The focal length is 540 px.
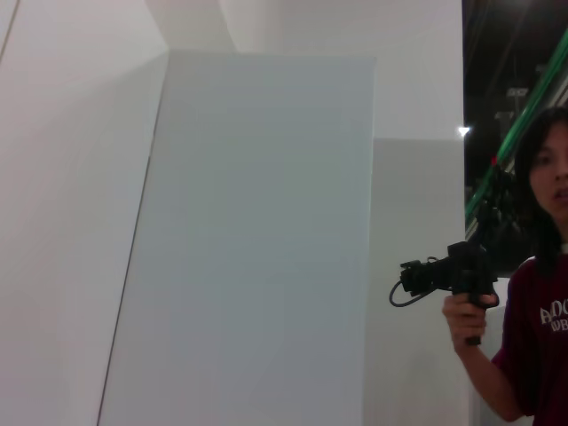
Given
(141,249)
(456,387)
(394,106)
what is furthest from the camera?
(394,106)

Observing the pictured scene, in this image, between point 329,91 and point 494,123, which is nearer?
point 329,91

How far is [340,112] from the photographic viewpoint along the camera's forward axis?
996 mm

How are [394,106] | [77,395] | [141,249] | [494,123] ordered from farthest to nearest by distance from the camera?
1. [494,123]
2. [394,106]
3. [141,249]
4. [77,395]

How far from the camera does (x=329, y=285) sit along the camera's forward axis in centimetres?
87.6

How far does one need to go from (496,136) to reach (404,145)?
380.1 centimetres

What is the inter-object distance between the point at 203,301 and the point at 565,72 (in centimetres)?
331.9

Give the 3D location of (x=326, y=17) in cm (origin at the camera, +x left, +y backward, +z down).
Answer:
(-21.0, -238.4, -86.9)

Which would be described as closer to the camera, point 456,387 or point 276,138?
point 276,138

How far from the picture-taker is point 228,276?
35.35 inches

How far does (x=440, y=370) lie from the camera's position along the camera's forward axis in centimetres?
190.5

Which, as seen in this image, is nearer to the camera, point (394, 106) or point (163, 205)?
point (163, 205)

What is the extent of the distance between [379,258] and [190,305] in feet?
4.16

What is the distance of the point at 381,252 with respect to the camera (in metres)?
2.04

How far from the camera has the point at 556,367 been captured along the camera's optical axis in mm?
971

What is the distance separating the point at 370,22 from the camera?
2.38 m

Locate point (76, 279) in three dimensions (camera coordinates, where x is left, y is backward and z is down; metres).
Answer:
(0.279, -0.756, 0.089)

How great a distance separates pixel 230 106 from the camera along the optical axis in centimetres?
101.5

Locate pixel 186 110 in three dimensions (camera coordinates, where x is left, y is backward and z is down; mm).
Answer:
(171, -1018, -197)

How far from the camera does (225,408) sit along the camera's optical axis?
2.693 feet

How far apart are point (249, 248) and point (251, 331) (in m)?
0.14

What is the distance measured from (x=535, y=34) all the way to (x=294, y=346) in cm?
475.9

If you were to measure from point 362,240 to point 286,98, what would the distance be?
1.017 feet
